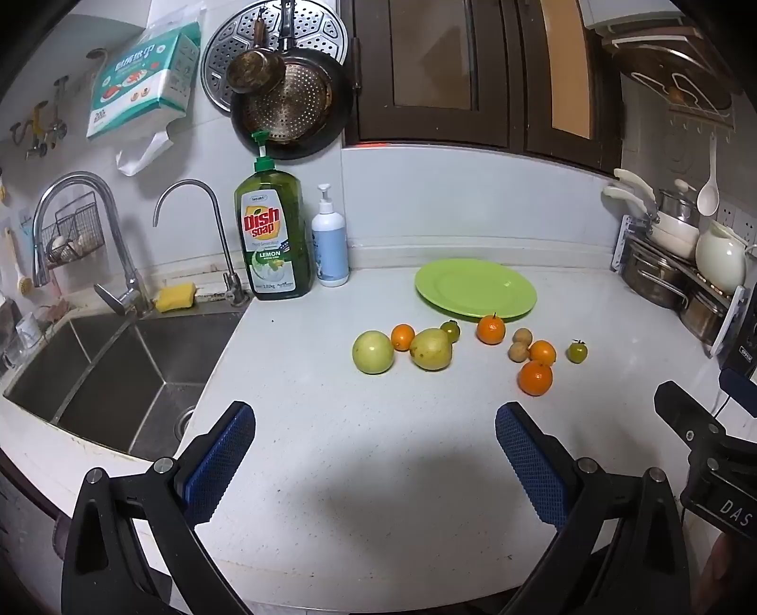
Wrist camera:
[request] If the arm reached for the image centre instead of the yellow sponge, which way would it need to shift to reach the yellow sponge, left or right?
[reply] Left
[request] In a NumPy image array indexed as img[row, col] with row 0 at the top, is the row index of the yellow sponge smaller than that of the green dish soap bottle located at (269, 199)?
[reply] No
[request] If this photo is mirrored horizontally, which side of the big green fruit located at (432, 347) will the yellow sponge be on, right or left?
[reply] Right
[request] Someone faces the lens and wants the big green fruit located at (432, 347). Starting from the green dish soap bottle located at (269, 199), which way should they reach, their right or left?
[reply] Left
[request] After applying np.flipud to the image, which would appear lower, the yellow sponge or the green dish soap bottle located at (269, 199)?
[reply] The green dish soap bottle
